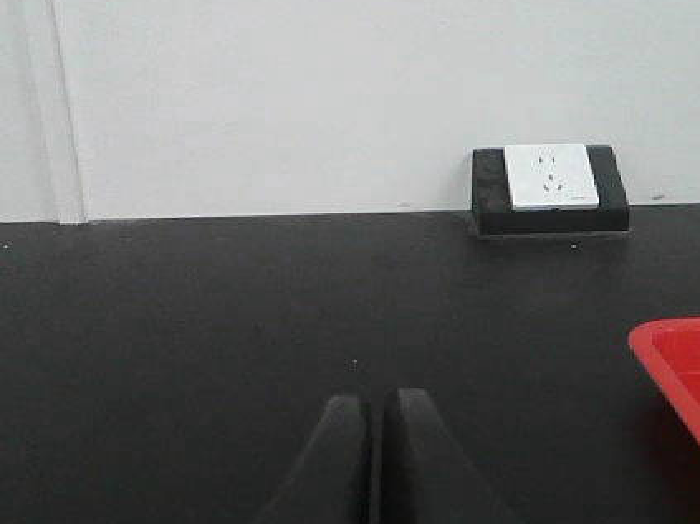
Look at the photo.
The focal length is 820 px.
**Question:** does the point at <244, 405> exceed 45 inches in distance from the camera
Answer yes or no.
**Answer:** No.

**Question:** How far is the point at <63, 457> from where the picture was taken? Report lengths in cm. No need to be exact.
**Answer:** About 47 centimeters.

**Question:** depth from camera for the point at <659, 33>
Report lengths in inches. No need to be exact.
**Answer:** About 32 inches.

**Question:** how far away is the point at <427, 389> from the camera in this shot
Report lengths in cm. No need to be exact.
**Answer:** About 52 centimeters.

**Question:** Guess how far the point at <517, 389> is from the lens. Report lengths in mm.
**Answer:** About 516 millimeters.

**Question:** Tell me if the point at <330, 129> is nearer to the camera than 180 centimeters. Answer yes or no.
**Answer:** Yes.

